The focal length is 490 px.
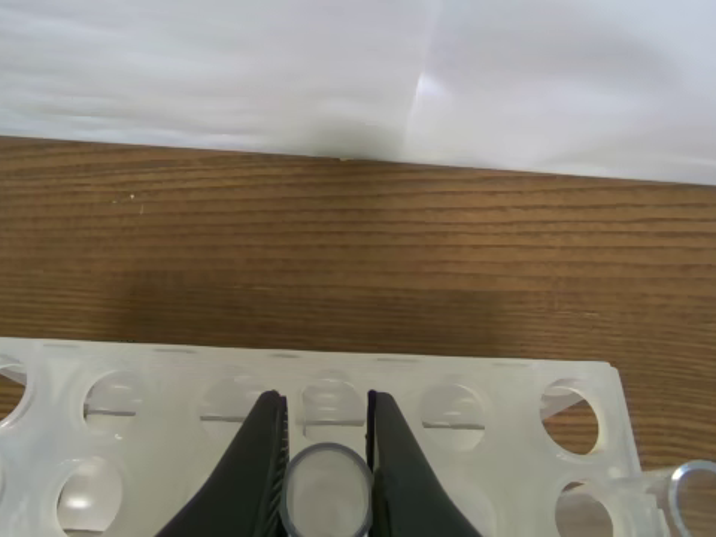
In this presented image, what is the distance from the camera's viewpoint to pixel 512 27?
0.211 metres

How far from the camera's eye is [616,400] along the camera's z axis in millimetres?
131

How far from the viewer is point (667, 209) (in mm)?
283

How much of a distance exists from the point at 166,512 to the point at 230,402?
0.097 ft

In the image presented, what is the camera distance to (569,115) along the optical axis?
0.252 meters

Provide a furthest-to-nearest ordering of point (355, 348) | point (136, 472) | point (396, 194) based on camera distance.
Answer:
1. point (396, 194)
2. point (355, 348)
3. point (136, 472)

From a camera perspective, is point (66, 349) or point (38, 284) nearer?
point (66, 349)

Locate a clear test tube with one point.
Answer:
[327, 492]

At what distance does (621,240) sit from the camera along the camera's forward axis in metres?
0.270

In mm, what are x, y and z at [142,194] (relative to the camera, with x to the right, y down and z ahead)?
(-120, -41, 264)

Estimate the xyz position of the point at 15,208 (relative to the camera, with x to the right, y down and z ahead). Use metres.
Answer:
(-0.188, -0.033, 0.256)

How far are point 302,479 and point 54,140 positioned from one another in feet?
0.941

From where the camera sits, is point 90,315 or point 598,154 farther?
point 598,154

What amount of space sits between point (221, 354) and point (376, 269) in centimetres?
13.0

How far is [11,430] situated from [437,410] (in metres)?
0.110

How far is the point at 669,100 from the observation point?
0.796 feet

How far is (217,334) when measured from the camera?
0.228 m

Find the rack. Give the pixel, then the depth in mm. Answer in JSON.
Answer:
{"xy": [123, 425], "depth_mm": 124}

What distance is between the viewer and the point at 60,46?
22.4 cm
